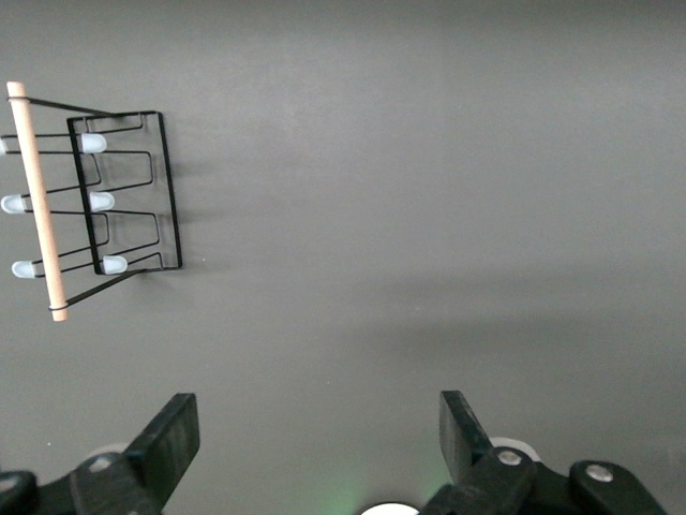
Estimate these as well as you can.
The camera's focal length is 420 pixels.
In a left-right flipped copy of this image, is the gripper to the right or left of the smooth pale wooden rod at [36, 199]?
left
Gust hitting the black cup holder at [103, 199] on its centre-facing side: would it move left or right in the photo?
left
